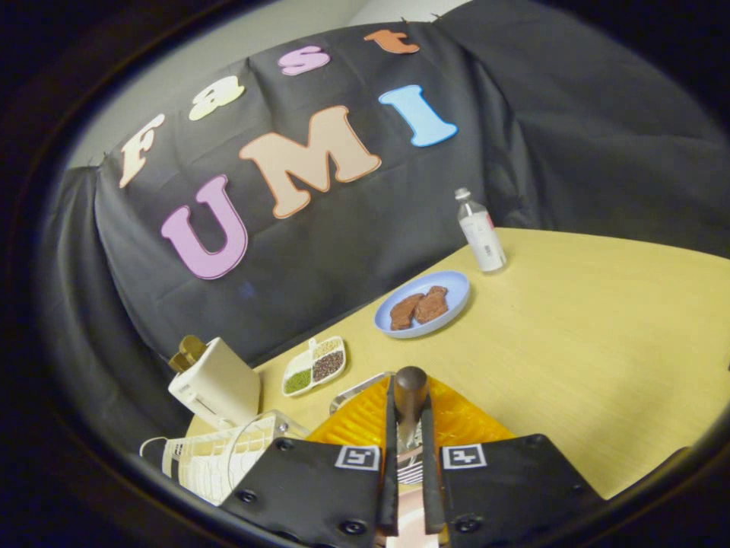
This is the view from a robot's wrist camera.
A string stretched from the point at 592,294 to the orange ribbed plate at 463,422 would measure 339 mm.
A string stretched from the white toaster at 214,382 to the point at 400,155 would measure 904 mm.
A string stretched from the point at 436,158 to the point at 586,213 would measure 655 mm.
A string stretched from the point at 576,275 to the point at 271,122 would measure 1015 mm.
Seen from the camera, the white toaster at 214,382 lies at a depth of 363 mm.
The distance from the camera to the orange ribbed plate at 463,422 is 79 mm.
